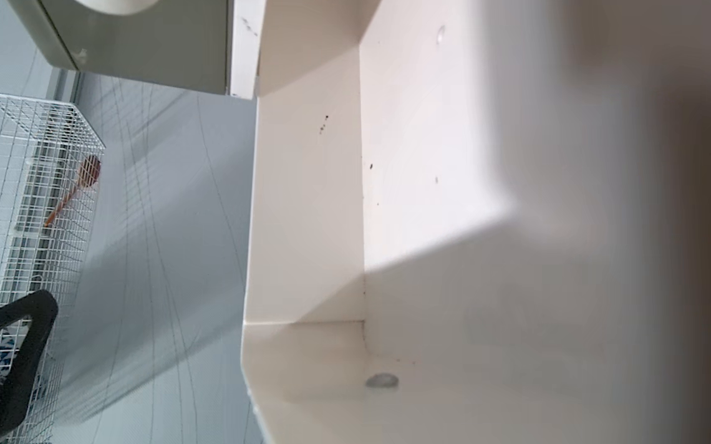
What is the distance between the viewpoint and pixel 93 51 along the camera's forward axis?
158 mm

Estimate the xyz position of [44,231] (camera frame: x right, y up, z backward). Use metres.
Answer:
(-0.431, -0.010, -0.603)

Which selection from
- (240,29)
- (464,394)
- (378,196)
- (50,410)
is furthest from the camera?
(50,410)

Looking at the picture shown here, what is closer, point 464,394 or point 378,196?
point 464,394

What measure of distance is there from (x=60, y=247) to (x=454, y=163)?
664 mm

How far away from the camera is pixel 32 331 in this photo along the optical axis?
0.844 feet

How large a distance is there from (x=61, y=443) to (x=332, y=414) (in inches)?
26.04

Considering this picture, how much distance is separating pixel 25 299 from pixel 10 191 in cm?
44.8

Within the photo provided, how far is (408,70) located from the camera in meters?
0.143

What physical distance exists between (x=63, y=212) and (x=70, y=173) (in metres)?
0.053

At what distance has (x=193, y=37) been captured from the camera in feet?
0.502

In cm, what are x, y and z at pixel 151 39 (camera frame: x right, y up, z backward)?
(-7.6, 6.4, -15.6)

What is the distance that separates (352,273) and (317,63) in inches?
3.65

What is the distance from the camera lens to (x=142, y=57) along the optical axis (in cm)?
16.4

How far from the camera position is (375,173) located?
0.592 ft

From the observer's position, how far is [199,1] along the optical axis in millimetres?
138

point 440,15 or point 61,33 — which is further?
point 61,33

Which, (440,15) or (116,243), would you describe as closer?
(440,15)

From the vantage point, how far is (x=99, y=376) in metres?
0.595

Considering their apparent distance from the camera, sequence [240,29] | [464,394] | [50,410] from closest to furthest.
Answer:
[464,394], [240,29], [50,410]

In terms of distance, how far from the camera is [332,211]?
19.1cm

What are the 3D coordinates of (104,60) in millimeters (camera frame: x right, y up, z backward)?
(-98, 59, -164)

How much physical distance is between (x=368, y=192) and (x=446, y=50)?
0.267 ft
